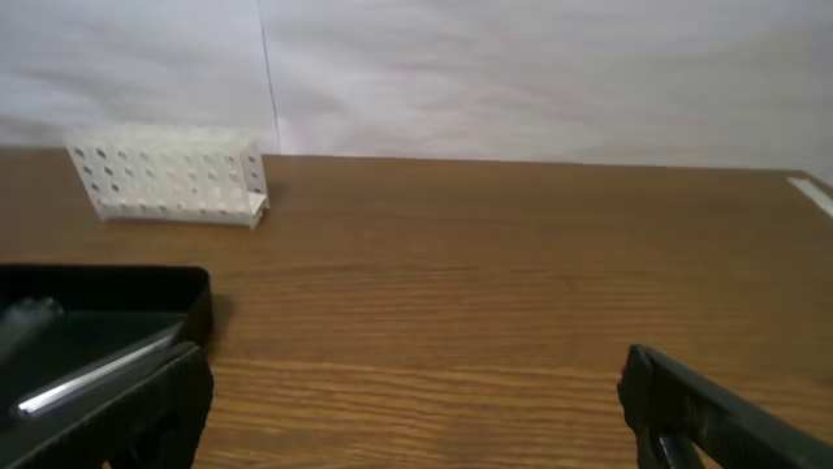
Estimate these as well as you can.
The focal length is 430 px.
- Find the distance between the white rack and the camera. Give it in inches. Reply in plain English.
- About 17.8 inches from the camera.
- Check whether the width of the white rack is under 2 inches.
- no
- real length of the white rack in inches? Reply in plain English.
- Probably 7.7 inches.
